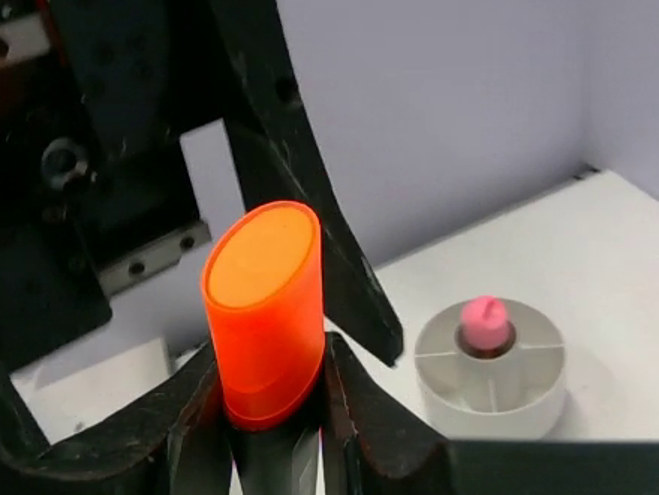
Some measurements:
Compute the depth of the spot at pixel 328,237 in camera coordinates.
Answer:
16.0 centimeters.
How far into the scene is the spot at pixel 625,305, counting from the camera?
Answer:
70.9 centimeters.
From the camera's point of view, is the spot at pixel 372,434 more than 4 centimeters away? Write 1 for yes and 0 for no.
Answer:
1
